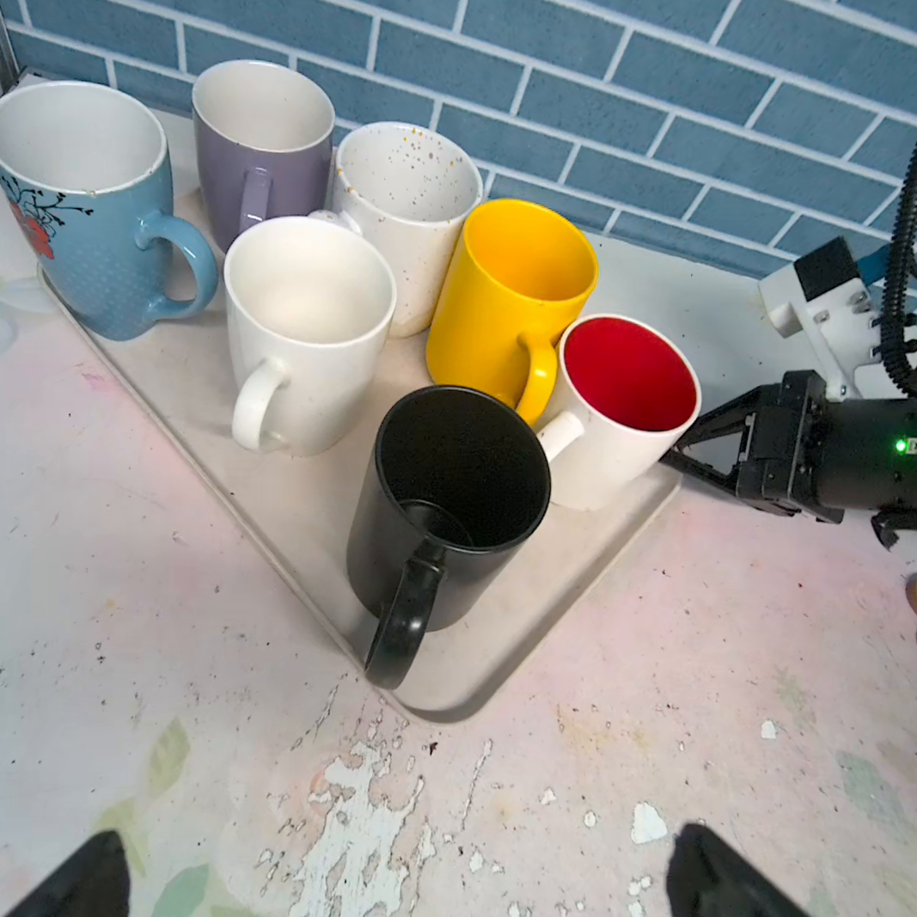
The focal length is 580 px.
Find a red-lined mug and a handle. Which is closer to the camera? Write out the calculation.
Red-lined mug: pixel (592, 443), depth ~ 32.6 cm
Handle: pixel (265, 379), depth ~ 26.2 cm
Depths: 26.2 < 32.6
Closer to the camera: handle
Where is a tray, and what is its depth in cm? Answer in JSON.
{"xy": [289, 498], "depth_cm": 34.0}
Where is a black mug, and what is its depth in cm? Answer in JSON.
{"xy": [483, 458], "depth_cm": 30.5}
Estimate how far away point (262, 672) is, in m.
0.29
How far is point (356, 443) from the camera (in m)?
0.36
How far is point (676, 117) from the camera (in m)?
0.48
